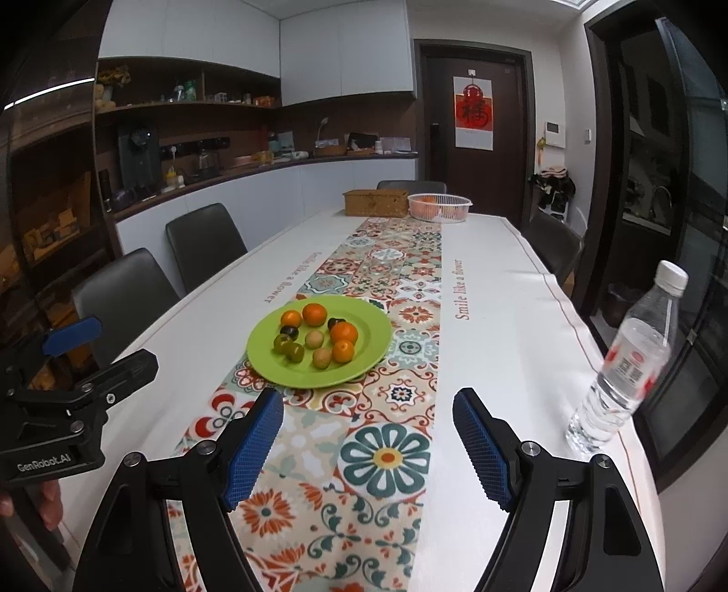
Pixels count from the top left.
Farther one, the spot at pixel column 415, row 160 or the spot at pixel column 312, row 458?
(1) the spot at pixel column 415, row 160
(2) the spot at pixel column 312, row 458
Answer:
1
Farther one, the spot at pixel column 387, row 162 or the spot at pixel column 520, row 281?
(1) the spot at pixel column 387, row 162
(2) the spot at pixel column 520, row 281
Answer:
1
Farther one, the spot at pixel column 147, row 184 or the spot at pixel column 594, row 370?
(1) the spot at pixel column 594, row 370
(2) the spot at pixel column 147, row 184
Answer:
2
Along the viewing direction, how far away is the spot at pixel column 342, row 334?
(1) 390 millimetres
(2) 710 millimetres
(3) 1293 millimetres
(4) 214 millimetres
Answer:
1
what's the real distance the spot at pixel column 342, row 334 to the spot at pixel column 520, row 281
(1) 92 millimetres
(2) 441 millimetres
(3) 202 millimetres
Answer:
2
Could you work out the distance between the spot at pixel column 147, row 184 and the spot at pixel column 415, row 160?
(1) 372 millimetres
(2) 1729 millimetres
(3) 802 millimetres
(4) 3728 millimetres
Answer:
2
